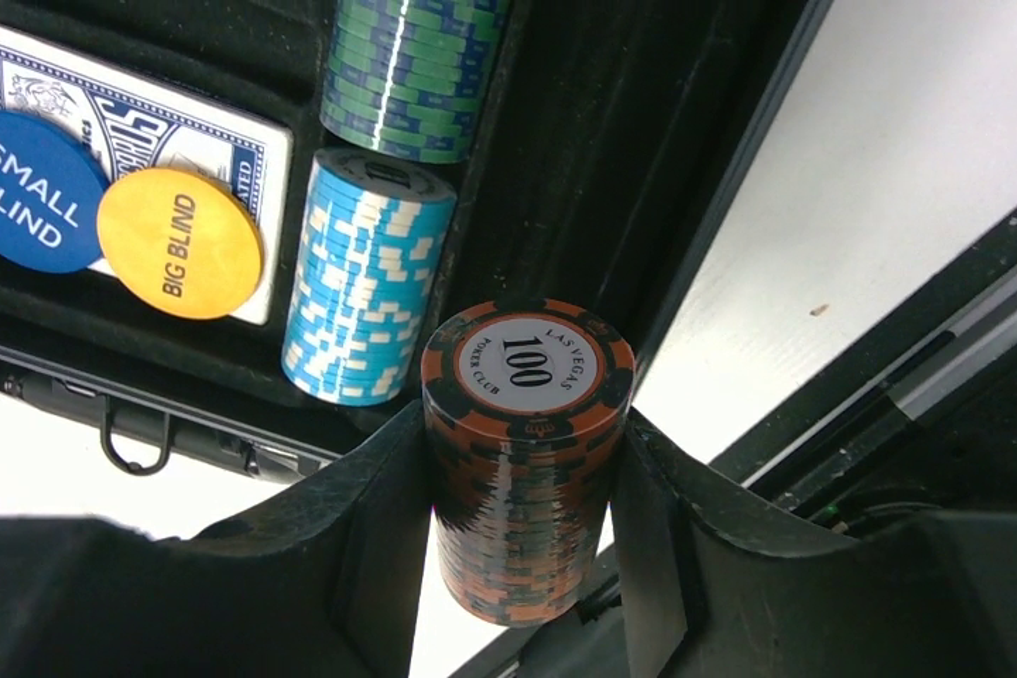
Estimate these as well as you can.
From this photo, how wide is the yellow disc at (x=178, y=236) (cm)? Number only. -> 4.8
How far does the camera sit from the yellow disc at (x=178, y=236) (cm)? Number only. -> 18.2
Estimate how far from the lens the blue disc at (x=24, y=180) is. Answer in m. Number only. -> 0.178
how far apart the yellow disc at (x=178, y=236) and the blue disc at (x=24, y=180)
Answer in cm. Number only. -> 4.7
